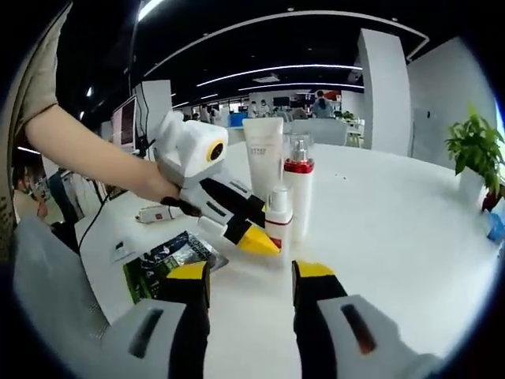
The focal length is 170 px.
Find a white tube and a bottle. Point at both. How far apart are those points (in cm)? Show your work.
White tube: at (263, 132), depth: about 21.7 cm
Bottle: at (298, 165), depth: about 20.1 cm
Gap across the image: about 6.4 cm
Depth gap = 21.7 - 20.1 = 1.6 cm
Total distance = sqrt(gap across the image^2 + depth gap^2) = sqrt(6.4^2 + 1.6^2) = 6.6 cm
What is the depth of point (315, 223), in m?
0.290
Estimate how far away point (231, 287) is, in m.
0.185
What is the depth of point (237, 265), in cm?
21.9
